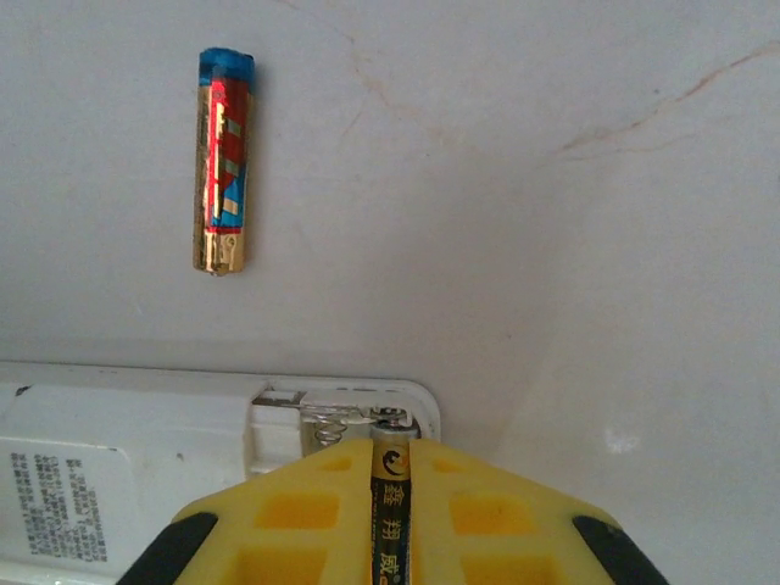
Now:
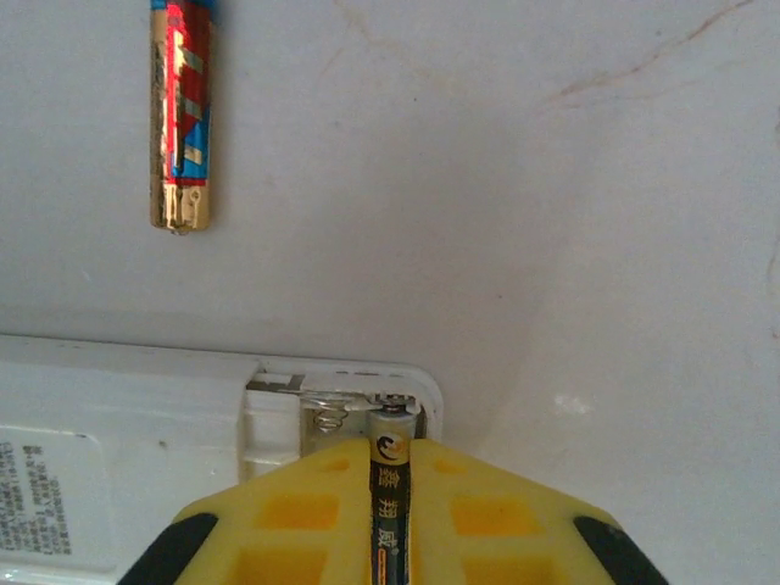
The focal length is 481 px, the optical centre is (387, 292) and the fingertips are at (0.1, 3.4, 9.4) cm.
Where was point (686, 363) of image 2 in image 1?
[697, 396]
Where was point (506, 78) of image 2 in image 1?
[511, 135]
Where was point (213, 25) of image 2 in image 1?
[251, 95]
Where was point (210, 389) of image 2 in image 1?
[221, 405]
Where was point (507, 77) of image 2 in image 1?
[512, 134]
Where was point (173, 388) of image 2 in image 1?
[192, 405]
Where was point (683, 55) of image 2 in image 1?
[681, 111]
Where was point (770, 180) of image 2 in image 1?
[776, 227]
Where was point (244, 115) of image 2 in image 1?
[276, 170]
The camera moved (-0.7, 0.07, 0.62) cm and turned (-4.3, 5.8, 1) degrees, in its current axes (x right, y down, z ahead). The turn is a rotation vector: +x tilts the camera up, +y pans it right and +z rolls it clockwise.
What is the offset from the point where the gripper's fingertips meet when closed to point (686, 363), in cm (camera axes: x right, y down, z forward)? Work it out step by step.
Match in image 1: (697, 396)
Lens distortion: small
Corrected for the turn = (697, 396) rotated by (4.3, -5.8, -1) degrees = (630, 349)
Parallax in x = 630 - 686 = -56 px
Pixels from centre = 630 - 387 = 243 px
Depth = (focal length · move right - pixels from centre · move ahead) / parallax = (481 · (-0.7) - 243 · 0.62) / (-56) = (-336.7 - 150.66) / (-56) = -487.36 / (-56) = 8.7 cm
Right of the camera = (x - centre x) · depth / focal length = (686 - 387) · 8.7 / 481 = 5.4 cm
Down from the camera = (y - centre y) · depth / focal length = (363 - 292) · 8.7 / 481 = 1.3 cm
Offset = (right, down, depth) - fingertips = (5.4, 1.3, 8.7) - (0.1, 3.4, 9.4) = (5.3, -2.1, -0.7) cm
Is that point where the fingertips would close? no
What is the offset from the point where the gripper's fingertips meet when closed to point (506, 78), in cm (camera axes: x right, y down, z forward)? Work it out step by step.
Match in image 1: (511, 135)
Lens distortion: small
Corrected for the turn = (511, 135) rotated by (4.3, -5.8, -1) degrees = (460, 96)
Parallax in x = 460 - 506 = -46 px
Pixels from centre = 460 - 387 = 73 px
Depth = (focal length · move right - pixels from centre · move ahead) / parallax = (481 · (-0.7) - 73 · 0.62) / (-46) = (-336.7 - 45.26) / (-46) = -381.96 / (-46) = 8.3 cm
Right of the camera = (x - centre x) · depth / focal length = (506 - 387) · 8.3 / 481 = 2.1 cm
Down from the camera = (y - centre y) · depth / focal length = (78 - 292) · 8.3 / 481 = -3.7 cm
Offset = (right, down, depth) - fingertips = (2.1, -3.7, 8.3) - (0.1, 3.4, 9.4) = (2.0, -7.1, -1.1) cm
Is that point where the fingertips would close? no
